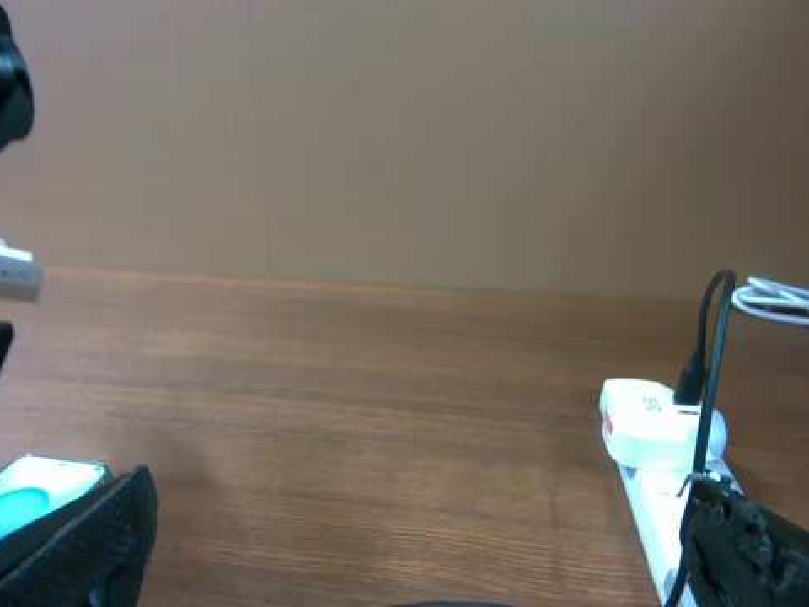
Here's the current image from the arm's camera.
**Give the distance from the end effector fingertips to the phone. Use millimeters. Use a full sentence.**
From the fingertips, the distance to the phone comes to 345 mm.

